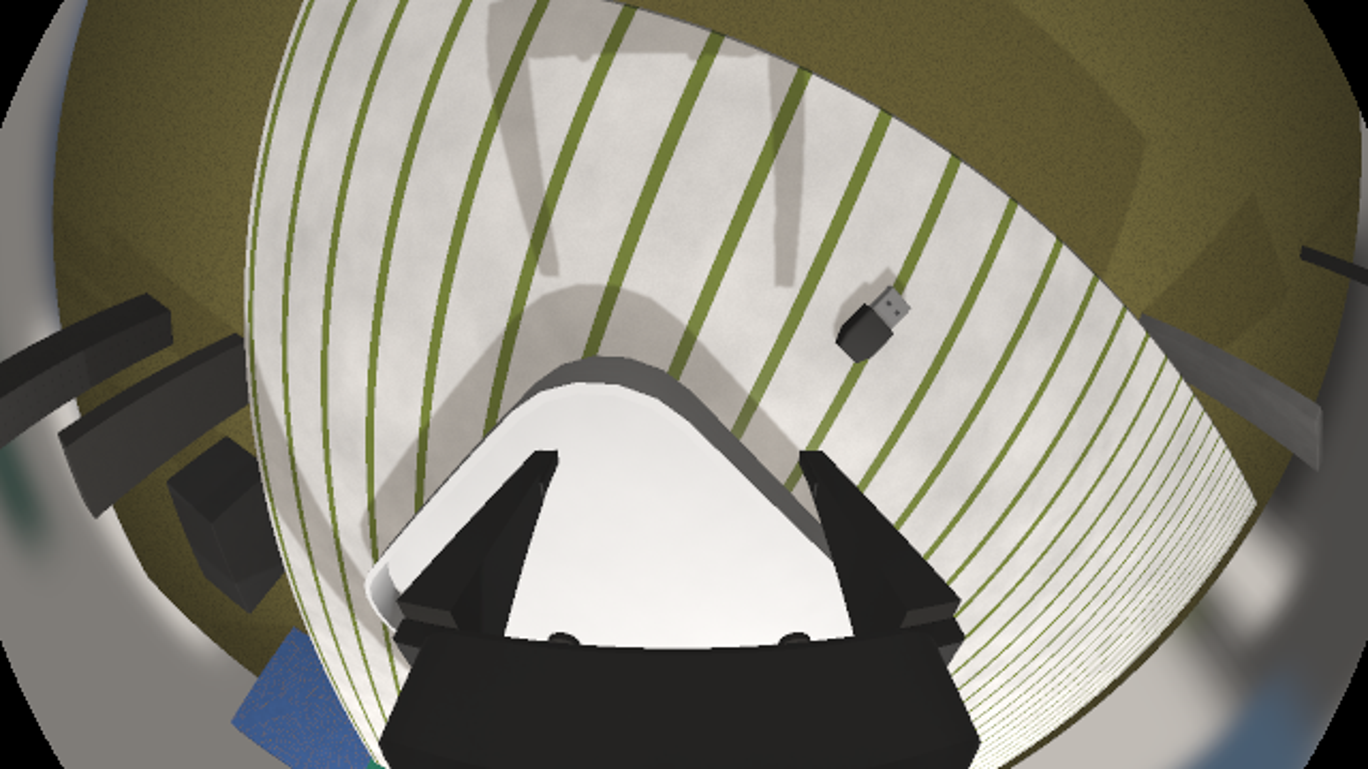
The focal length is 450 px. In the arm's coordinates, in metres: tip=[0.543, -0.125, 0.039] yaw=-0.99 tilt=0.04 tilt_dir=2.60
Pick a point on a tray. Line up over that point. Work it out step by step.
Tray: at (635, 522)
Where the gripper would land: (680, 428)
Gap right in the image: about -0.021 m
Gap up in the image: about -0.064 m
Image right, in the arm's axes = (cos(yaw), sin(yaw)) = (cos(-0.99), sin(-0.99)) = (0.549, -0.836)
Image up, in the arm's axes = (-sin(yaw), cos(yaw)) = (0.836, 0.549)
Move = gap right * image right + gap up * image up = -0.021 * (0.549, -0.836) + (-0.064) * (0.836, 0.549) = (-0.065, -0.018) m
Target = tip + move = (0.543, -0.125) + (-0.065, -0.018) = (0.478, -0.143) m
Length of the move = sqrt((-0.065)^2 + (-0.018)^2) = 0.067 m
Lined up before the move (within 0.02 m)? 0.067 >= 0.02, so no
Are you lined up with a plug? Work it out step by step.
Plug: at (873, 325)
Where the gripper would land: (680, 428)
Gap right in the image: about 0.071 m
Gap up in the image: about 0.034 m
Image right, in the arm's axes = (cos(yaw), sin(yaw)) = (cos(-0.99), sin(-0.99)) = (0.549, -0.836)
Image up, in the arm's axes = (-sin(yaw), cos(yaw)) = (0.836, 0.549)
Move = gap right * image right + gap up * image up = 0.071 * (0.549, -0.836) + 0.034 * (0.836, 0.549) = (0.067, -0.041) m
Target = tip + move = (0.543, -0.125) + (0.067, -0.041) = (0.610, -0.166) m
Length of the move = sqrt(0.067^2 + (-0.041)^2) = 0.079 m
Lined up (within 0.02 m)? 0.079 >= 0.02, so no
